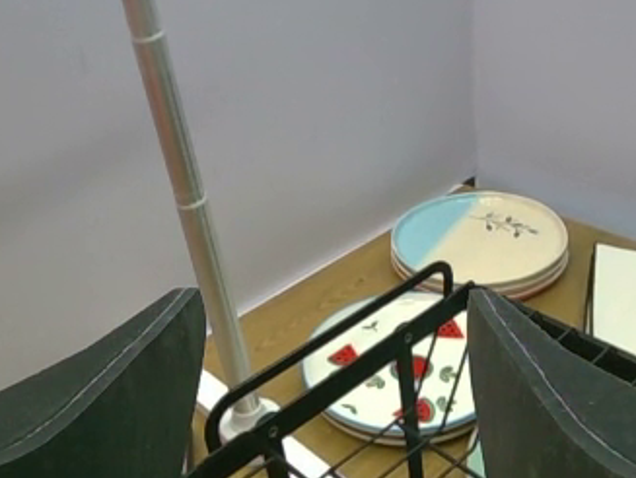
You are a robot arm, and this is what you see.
the spot at pixel x=86, y=185 observed depth = 71.8 cm
depth to the spot at pixel x=508, y=119 = 103.9 cm
the spot at pixel x=530, y=152 → the spot at pixel x=454, y=43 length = 18.4 cm
sensor-to-spot at pixel x=454, y=43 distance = 99.7 cm
front-most of the spot at pixel x=421, y=331, the spot at pixel x=530, y=152 = the spot at pixel x=421, y=331
camera range to the spot at pixel x=335, y=247 = 97.0 cm
the spot at pixel x=319, y=131 camera range = 89.0 cm
